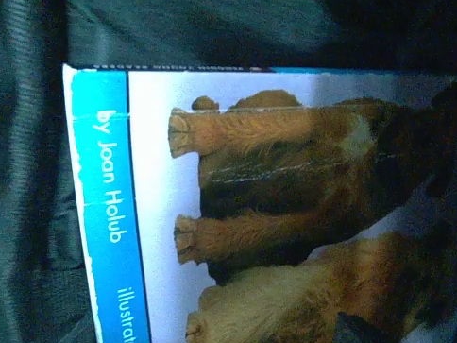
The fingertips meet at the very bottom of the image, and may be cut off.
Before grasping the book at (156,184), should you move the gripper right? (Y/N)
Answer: N
